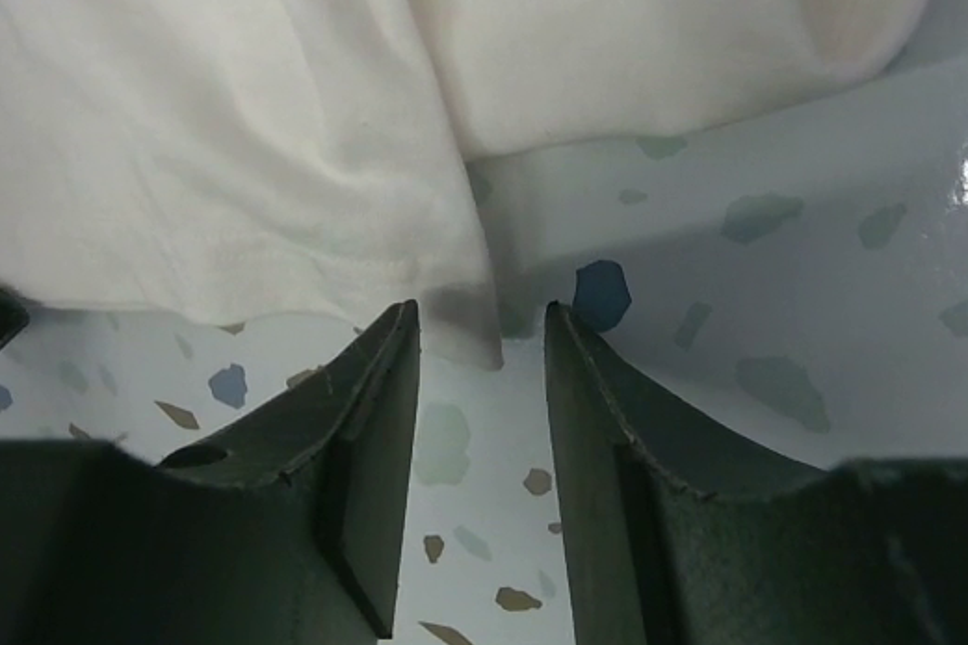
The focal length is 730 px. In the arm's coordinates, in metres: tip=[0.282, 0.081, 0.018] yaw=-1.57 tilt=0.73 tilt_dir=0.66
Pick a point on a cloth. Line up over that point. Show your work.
Cloth: pixel (214, 26)
Where the gripper would land: (483, 319)
Offset right in the picture ~ -0.062 m
Offset up in the picture ~ 0.057 m
Picture right, in the arm's axes = (cos(yaw), sin(yaw)) = (cos(-1.57), sin(-1.57)) = (0.001, -1.000)
Picture up, in the arm's axes = (-sin(yaw), cos(yaw)) = (1.000, 0.001)
Move = offset right * picture right + offset up * picture up = -0.062 * (0.001, -1.000) + 0.057 * (1.000, 0.001) = (0.057, 0.062) m
New position = tip + move = (0.282, 0.081) + (0.057, 0.062) = (0.339, 0.143) m
Distance to move = sqrt(0.057**2 + 0.062**2) = 0.084 m
Already lined up (within 0.02 m)? 0.084 >= 0.02, so no
